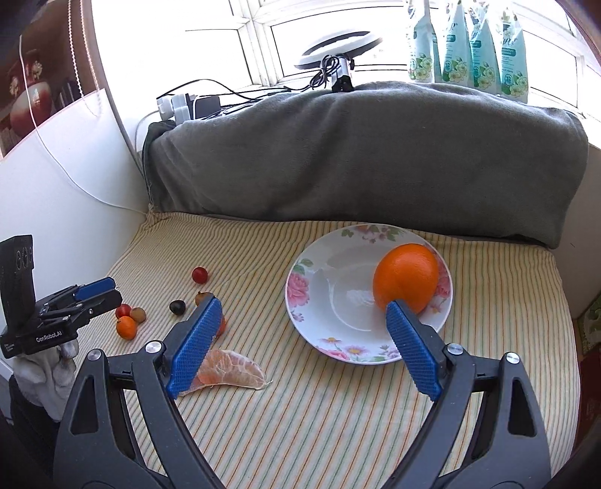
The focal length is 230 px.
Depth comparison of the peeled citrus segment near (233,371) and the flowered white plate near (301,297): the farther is the flowered white plate.
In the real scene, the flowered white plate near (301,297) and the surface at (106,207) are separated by 19.5 inches, point to point.
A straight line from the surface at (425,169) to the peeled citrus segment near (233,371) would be 12.1 inches long.
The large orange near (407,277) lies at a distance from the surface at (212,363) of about 8.2 inches.
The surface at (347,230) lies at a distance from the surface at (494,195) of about 8.1 inches.
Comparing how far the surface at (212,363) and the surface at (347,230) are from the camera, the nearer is the surface at (212,363).
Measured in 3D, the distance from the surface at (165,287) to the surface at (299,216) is 10.1 inches.
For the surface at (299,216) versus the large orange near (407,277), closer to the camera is the large orange near (407,277).
